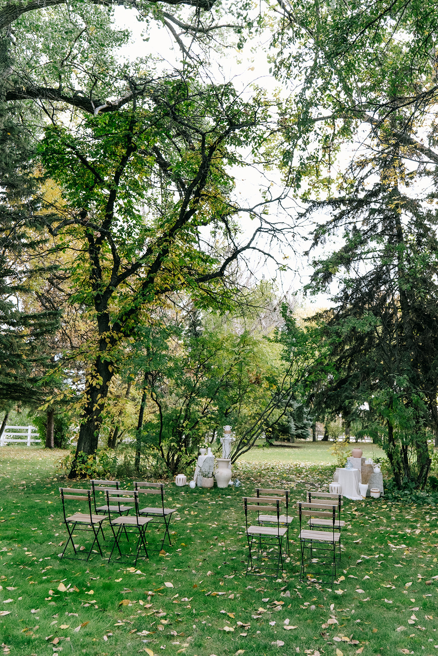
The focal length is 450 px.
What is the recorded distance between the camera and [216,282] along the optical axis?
39.9 feet

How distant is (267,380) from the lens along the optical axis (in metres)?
12.1

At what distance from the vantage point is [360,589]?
5.06 m

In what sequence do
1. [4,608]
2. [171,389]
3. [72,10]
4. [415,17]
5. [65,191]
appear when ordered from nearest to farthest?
1. [4,608]
2. [415,17]
3. [72,10]
4. [171,389]
5. [65,191]

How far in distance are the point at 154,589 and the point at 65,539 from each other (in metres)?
2.24

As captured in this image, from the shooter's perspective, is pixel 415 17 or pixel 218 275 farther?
pixel 218 275

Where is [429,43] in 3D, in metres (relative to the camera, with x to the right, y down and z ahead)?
(3.42, -4.62, 7.32)

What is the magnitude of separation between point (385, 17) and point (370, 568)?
26.7 ft

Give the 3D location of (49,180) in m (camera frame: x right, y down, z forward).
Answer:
(-6.34, -5.52, 16.81)

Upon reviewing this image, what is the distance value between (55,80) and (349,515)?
12.1 m

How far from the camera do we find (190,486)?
1114cm

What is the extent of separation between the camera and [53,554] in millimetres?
5965

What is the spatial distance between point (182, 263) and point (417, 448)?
712cm

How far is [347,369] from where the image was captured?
1299 cm

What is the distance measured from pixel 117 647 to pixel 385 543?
4.56 metres

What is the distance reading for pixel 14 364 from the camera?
11.6 metres

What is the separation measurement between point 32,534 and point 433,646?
5500 mm

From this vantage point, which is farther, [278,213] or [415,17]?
[278,213]

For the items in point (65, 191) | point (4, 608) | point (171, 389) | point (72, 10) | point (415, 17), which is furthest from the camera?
point (65, 191)

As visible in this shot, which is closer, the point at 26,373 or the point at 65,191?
the point at 26,373

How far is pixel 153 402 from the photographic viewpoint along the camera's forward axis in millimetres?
14625

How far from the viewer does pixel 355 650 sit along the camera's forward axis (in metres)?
3.82

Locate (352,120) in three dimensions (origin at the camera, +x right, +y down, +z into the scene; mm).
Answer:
(2852, -4445, 9641)
